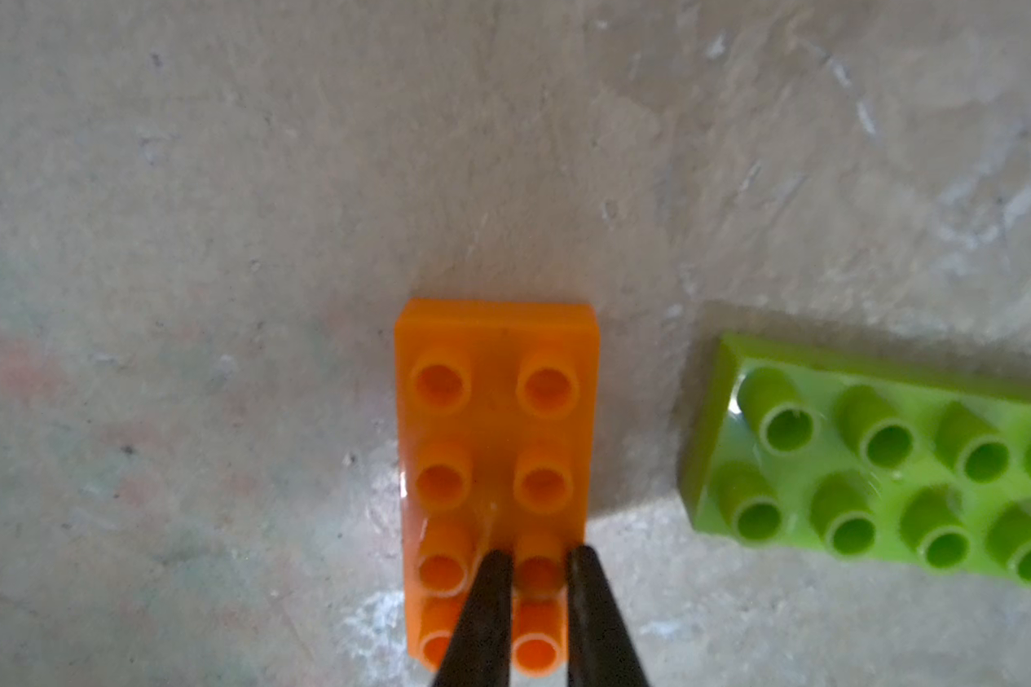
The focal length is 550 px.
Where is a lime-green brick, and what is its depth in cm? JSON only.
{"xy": [855, 456], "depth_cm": 9.1}
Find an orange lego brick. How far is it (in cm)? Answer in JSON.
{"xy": [496, 364], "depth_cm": 8.5}
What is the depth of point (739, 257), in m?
0.09
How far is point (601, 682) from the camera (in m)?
0.07
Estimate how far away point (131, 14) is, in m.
0.08
